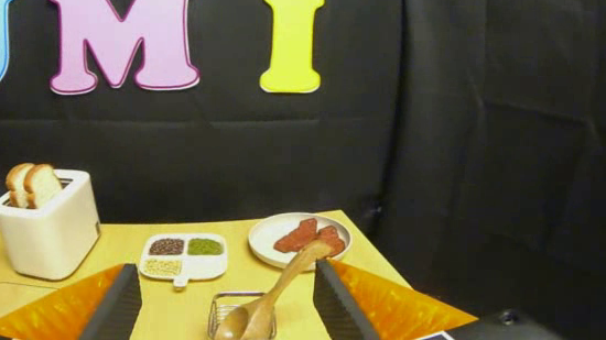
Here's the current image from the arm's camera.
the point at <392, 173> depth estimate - 112.1 centimetres.
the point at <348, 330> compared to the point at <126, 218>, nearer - The point at <348, 330>.
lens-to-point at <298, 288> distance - 56.9 centimetres.
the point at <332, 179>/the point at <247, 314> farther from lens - The point at <332, 179>.
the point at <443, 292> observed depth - 102.8 centimetres.
